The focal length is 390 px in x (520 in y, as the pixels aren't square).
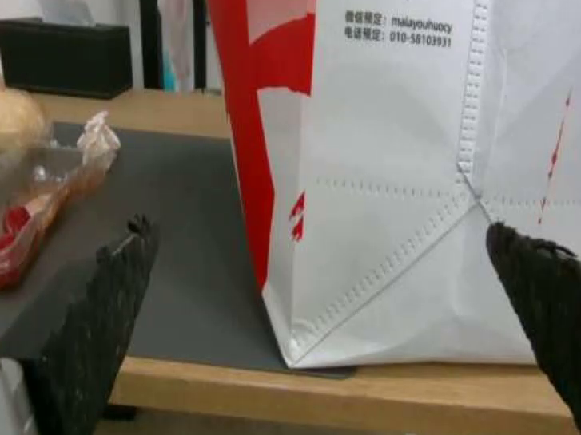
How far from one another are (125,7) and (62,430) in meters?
1.104

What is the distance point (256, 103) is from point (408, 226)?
0.108 m

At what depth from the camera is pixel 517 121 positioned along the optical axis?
0.222 m

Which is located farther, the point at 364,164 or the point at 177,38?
the point at 177,38

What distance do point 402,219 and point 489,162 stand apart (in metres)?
0.055

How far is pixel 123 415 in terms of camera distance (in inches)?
47.01

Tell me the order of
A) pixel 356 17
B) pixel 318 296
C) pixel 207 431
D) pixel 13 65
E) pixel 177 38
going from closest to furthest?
pixel 356 17 → pixel 318 296 → pixel 177 38 → pixel 13 65 → pixel 207 431

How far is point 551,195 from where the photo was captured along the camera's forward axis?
0.766ft

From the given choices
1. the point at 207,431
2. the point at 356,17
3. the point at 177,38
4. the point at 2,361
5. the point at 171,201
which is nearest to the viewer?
the point at 2,361

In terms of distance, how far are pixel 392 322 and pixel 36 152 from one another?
1.361ft

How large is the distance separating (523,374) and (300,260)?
0.580 ft

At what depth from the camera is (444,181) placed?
228 millimetres

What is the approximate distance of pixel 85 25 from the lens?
748 mm

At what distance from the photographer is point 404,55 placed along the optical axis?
0.696ft

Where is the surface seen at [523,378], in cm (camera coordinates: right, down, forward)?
(16.5, 8.6, 27.3)

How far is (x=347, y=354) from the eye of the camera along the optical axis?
9.85 inches

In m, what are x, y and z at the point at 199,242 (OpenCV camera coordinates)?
(-0.088, 0.018, 0.378)

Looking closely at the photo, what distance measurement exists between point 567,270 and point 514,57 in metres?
0.155

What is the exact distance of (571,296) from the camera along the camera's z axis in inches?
3.46

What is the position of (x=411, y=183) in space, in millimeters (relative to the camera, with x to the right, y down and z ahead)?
(71, -14, 228)

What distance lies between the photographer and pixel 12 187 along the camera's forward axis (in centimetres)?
39.8

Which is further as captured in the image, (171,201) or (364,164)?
(171,201)

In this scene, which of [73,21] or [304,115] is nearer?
[304,115]
